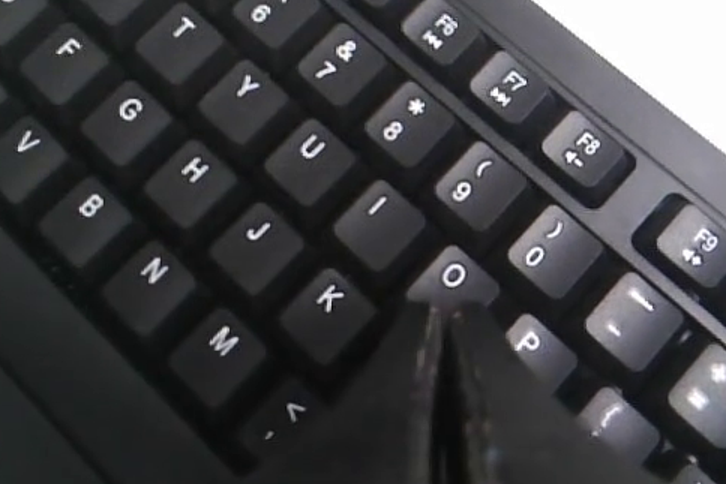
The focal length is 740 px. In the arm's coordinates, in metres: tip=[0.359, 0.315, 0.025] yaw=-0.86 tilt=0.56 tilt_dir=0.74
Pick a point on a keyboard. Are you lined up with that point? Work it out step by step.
Keyboard: pixel (261, 117)
Going straight down, the gripper lands at: (440, 389)
Offset right in the image ≈ -0.037 m
Offset up in the image ≈ 0.053 m
Image right, in the arm's axes = (cos(yaw), sin(yaw)) = (cos(-0.86), sin(-0.86)) = (0.652, -0.758)
Image up, in the arm's axes = (-sin(yaw), cos(yaw)) = (0.758, 0.652)
Move = offset right · image right + offset up · image up = -0.037 · (0.652, -0.758) + 0.053 · (0.758, 0.652) = (0.016, 0.063) m
Target = tip + move = (0.359, 0.315) + (0.016, 0.063) = (0.375, 0.378) m
Distance to move = √(0.016² + 0.063²) = 0.065 m
Lined up (within 0.02 m)? 0.065 ≥ 0.02, so no
